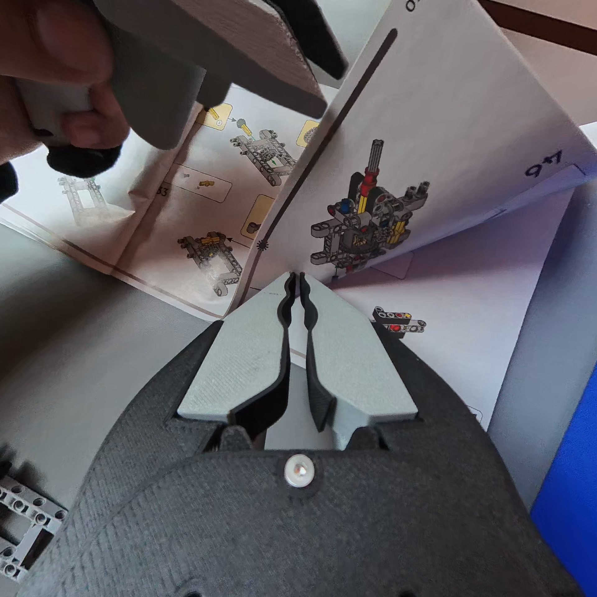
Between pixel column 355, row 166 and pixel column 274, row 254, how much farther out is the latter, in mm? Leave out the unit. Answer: 34
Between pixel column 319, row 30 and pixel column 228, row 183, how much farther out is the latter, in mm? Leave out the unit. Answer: 90
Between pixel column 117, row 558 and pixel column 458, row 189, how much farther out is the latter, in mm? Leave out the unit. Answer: 76
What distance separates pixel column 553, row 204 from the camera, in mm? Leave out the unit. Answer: 159
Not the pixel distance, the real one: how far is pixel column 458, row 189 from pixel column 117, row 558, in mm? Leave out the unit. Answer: 156
